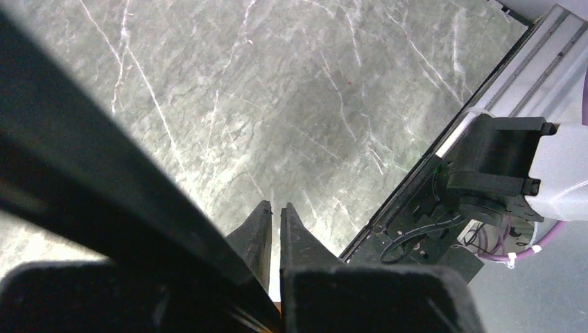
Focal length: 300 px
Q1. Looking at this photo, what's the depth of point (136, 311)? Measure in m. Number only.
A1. 0.031

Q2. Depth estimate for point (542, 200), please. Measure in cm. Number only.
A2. 20.5

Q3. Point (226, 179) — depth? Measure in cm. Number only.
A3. 38.9

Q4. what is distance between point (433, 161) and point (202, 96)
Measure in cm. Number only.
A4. 31.8

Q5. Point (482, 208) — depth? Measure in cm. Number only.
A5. 24.9

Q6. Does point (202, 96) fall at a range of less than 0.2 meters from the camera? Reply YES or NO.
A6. NO

